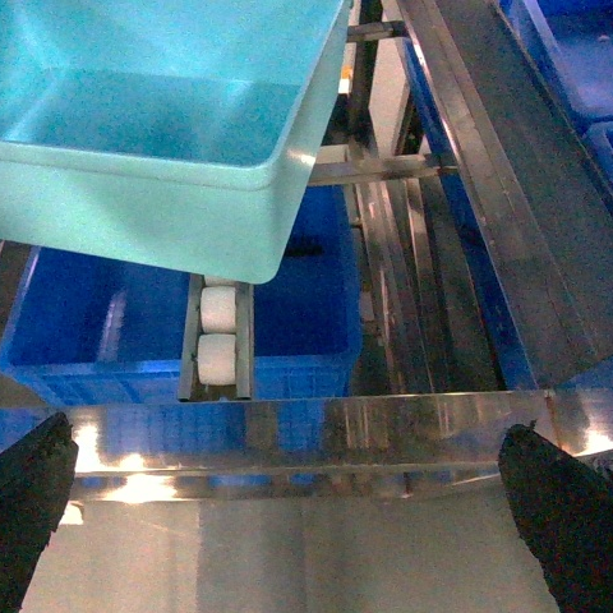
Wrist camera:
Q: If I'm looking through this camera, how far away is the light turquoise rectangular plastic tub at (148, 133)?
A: 45.3 cm
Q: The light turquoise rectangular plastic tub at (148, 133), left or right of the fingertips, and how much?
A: 9.7 cm to the left
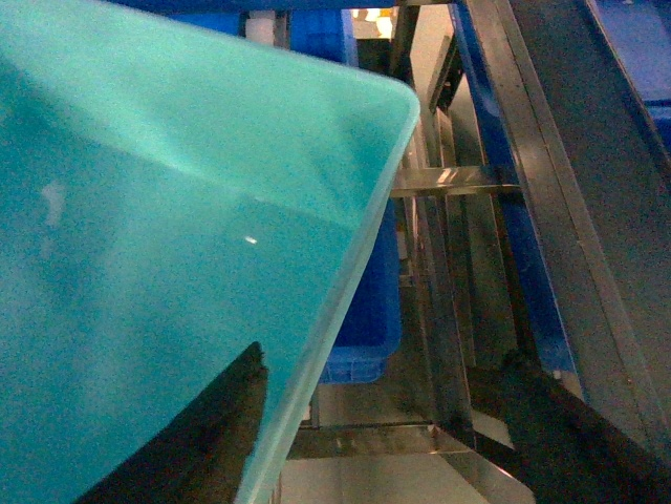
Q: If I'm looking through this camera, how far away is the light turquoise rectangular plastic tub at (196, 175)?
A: 24.6 cm
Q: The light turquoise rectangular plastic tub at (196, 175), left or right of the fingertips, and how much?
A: 9.8 cm to the left
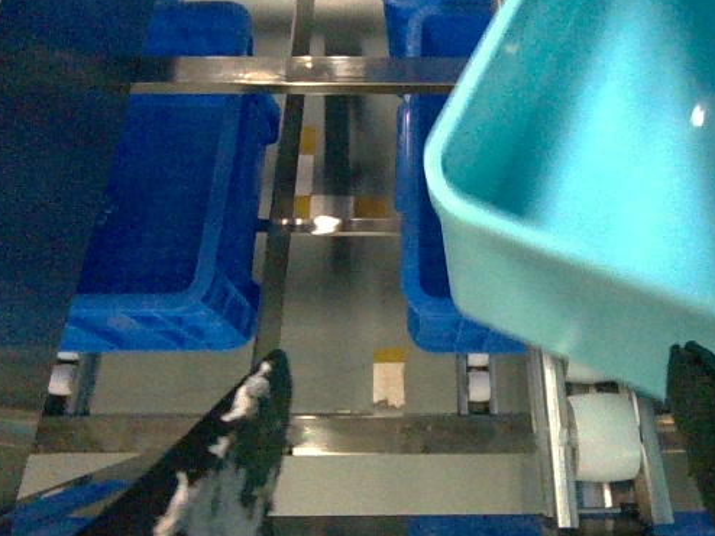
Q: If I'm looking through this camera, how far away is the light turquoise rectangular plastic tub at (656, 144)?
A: 26.2 cm
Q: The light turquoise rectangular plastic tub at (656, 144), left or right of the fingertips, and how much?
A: 9.3 cm to the right
